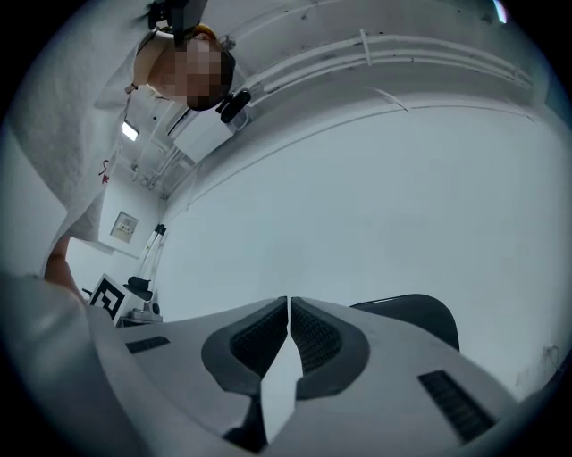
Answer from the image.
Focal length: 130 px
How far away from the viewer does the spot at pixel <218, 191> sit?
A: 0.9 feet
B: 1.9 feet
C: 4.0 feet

C: 4.0 feet

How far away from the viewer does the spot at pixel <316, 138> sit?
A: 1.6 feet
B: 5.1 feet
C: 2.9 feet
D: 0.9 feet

C: 2.9 feet

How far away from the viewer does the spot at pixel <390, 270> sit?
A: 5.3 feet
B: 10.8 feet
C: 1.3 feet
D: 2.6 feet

C: 1.3 feet

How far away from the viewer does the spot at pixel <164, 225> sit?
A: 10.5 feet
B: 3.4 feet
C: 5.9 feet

C: 5.9 feet

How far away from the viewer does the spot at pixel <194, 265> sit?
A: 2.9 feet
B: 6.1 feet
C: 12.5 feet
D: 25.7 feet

A: 2.9 feet

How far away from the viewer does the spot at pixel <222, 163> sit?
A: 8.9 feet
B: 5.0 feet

B: 5.0 feet

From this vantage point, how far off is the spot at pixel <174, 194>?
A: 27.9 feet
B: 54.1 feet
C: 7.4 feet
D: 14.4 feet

C: 7.4 feet

